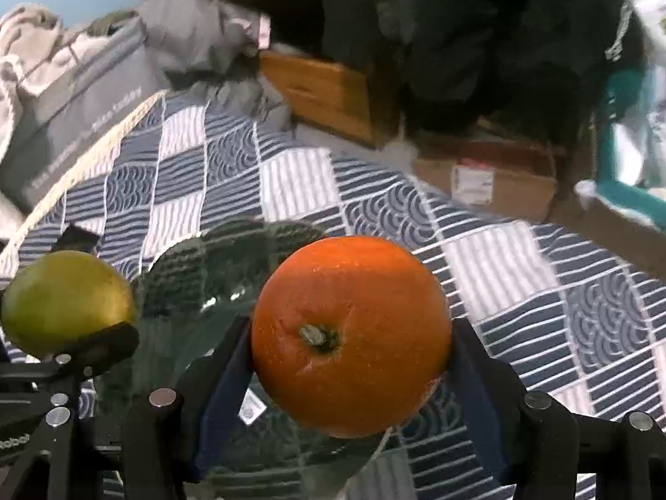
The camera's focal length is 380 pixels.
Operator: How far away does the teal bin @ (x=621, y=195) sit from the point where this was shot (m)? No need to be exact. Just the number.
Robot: 0.36
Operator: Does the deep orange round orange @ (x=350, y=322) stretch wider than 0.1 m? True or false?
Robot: false
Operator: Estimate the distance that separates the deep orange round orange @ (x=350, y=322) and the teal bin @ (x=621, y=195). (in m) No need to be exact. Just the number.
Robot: 0.41
